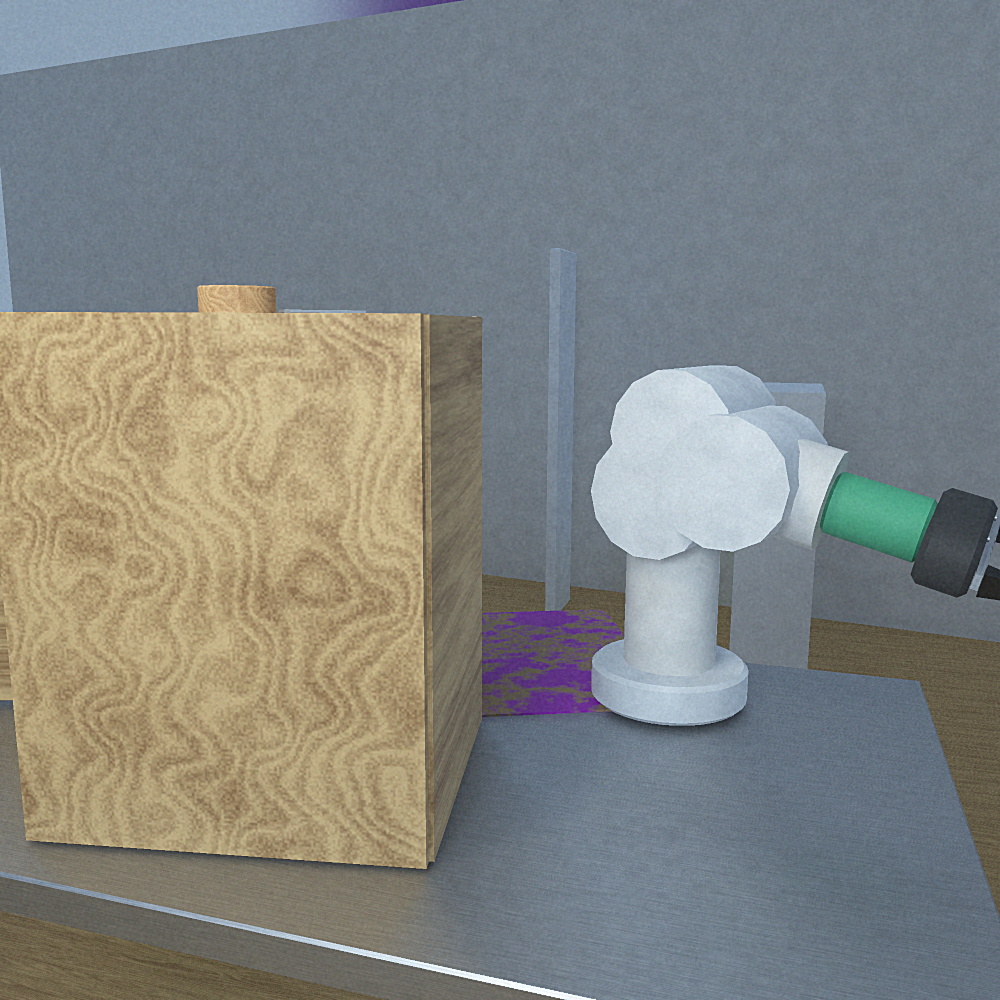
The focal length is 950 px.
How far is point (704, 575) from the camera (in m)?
0.819
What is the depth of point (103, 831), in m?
0.620
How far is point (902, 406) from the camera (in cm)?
352.3
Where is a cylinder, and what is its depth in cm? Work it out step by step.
Pixel: (236, 299)
Endpoints: (198, 299), (275, 299)
Apparent span = 275 - 198 = 77 px
True span: about 5.3 cm
Distance from the camera = focal length * true span / apparent span = 950 * 5.3 / 77 = 65.4 cm
